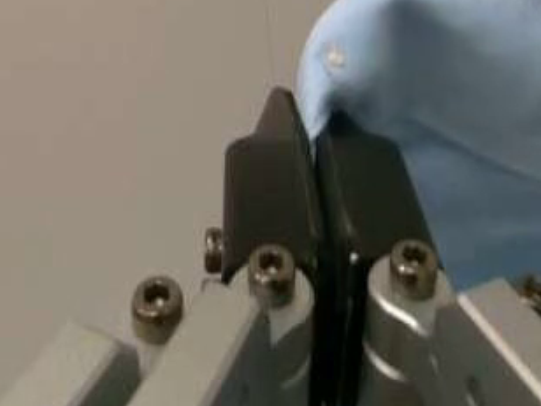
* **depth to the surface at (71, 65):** 0.596 metres
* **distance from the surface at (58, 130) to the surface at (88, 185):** 0.056 metres
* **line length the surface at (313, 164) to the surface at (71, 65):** 0.524 metres
